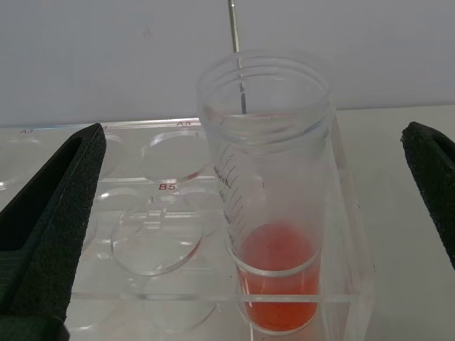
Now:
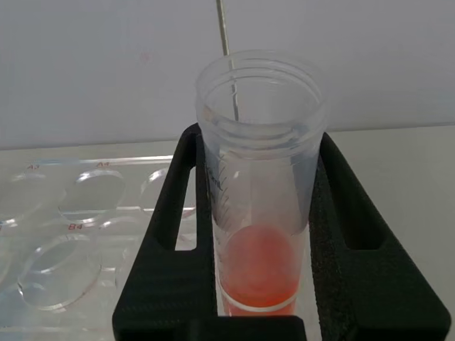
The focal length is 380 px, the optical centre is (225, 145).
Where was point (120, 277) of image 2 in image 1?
[118, 245]
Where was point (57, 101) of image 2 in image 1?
[52, 60]
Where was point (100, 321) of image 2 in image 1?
[96, 291]
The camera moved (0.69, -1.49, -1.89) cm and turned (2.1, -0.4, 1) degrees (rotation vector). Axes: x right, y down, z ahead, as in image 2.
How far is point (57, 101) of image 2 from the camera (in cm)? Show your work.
In image 1: (52, 60)
Lens distortion: small
Corrected for the turn = (52, 60) rotated by (-2.1, 0.4, -1) degrees = (55, 78)
Parallax in y = 78 - 101 = -23 px
Pixels from centre = 78 - 145 = -67 px
Depth = (focal length * move down - pixels from centre * move ahead) / parallax = (380 * (-1.49) - (-67) * (-1.89)) / (-23) = (-566.2 - 126.63) / (-23) = -692.83 / (-23) = 30.1 cm
